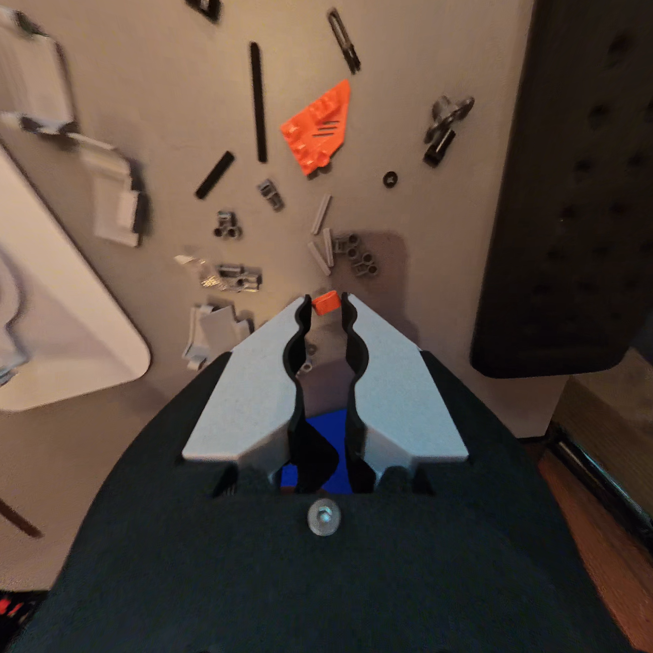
the grey table at (417, 219) distance from lens = 17 centimeters
lens-to-long black axle at (258, 102) distance = 14 centimeters
viewer distance to the pale grey panel at (215, 329) = 19 centimeters
camera depth of the orange wedge plate at (319, 129) = 14 centimeters
